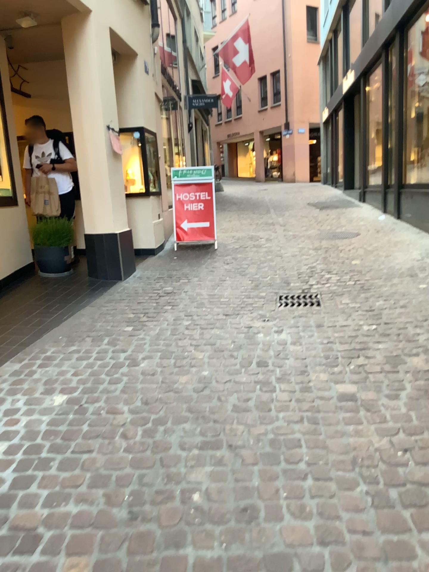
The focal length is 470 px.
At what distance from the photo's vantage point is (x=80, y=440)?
2.20 meters

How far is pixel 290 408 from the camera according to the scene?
2.39 metres

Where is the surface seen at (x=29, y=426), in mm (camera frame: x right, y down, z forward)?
(-918, 731, 2336)

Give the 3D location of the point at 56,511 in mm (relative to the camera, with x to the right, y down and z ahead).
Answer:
(-587, 864, 1749)

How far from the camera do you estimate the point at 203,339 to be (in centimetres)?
338

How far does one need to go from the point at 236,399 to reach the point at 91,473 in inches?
33.7

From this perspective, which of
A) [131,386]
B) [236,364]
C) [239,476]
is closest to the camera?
[239,476]

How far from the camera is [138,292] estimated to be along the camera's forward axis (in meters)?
4.64

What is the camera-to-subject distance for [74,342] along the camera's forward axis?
11.3 feet

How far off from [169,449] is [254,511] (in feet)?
1.74

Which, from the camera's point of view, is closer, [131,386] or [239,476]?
[239,476]

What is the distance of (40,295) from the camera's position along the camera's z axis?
15.0ft

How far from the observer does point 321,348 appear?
10.2 ft

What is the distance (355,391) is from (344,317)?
1.18 metres

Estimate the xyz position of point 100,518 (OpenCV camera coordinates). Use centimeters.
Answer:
(-41, 87, 171)

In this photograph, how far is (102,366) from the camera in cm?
299

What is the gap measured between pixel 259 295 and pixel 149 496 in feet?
9.12

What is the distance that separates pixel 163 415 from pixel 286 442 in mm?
644

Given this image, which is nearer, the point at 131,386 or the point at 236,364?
the point at 131,386

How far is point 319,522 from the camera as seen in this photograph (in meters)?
1.64

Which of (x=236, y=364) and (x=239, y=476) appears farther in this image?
(x=236, y=364)

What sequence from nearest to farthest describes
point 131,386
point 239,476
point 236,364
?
1. point 239,476
2. point 131,386
3. point 236,364

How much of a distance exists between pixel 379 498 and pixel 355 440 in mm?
370
